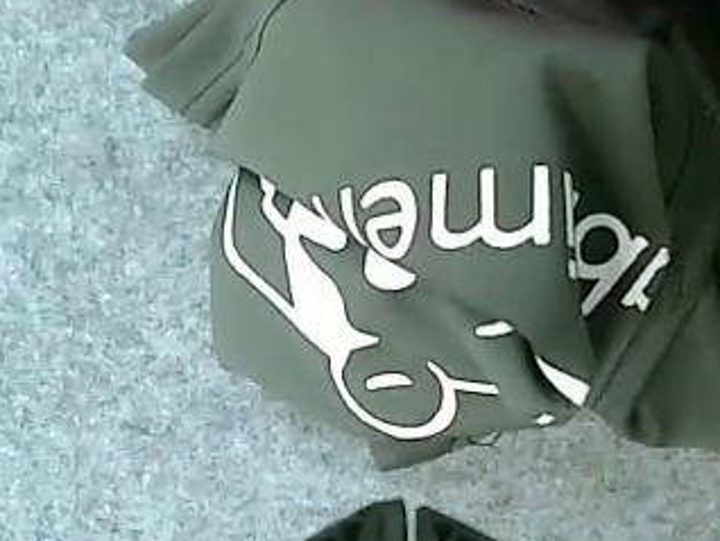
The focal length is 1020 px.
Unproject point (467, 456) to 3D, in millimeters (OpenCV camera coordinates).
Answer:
(28, 48, 263)

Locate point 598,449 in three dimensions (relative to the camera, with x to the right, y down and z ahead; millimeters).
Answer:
(60, 45, 250)

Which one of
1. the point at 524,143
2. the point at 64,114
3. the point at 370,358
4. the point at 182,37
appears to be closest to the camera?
the point at 524,143

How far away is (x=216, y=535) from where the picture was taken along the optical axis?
290 mm

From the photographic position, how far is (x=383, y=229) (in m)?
0.175

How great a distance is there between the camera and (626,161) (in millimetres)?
173

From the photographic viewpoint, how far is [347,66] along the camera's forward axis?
18.9 cm

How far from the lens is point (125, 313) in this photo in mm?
294

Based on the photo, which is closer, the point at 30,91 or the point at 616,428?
the point at 616,428

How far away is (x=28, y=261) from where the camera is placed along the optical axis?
0.996 feet

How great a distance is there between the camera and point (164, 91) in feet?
0.866

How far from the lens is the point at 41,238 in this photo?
0.988 feet

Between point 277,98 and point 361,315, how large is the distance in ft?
0.151

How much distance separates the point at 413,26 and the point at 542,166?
1.46 inches

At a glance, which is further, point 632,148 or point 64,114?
point 64,114

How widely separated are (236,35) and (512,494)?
0.432ft

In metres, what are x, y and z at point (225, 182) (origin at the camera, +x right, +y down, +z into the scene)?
(-0.036, -0.023, 0.281)

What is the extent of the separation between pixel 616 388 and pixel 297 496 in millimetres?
100

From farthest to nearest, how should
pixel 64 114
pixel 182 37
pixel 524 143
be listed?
1. pixel 64 114
2. pixel 182 37
3. pixel 524 143

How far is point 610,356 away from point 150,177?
0.485 feet

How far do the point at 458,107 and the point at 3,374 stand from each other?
19.3cm

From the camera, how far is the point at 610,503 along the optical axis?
0.822 ft

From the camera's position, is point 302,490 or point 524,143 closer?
point 524,143
